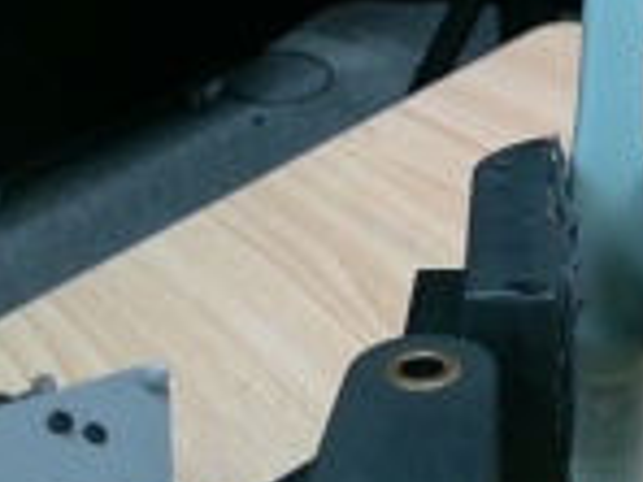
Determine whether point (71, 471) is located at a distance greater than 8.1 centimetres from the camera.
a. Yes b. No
a

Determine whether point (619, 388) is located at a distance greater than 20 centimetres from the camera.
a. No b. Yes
a

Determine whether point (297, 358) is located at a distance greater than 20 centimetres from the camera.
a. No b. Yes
b

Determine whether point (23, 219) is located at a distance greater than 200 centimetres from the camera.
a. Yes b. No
b

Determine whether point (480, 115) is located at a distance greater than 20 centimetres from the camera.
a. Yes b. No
a

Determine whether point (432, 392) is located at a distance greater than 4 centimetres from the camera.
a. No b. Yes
b

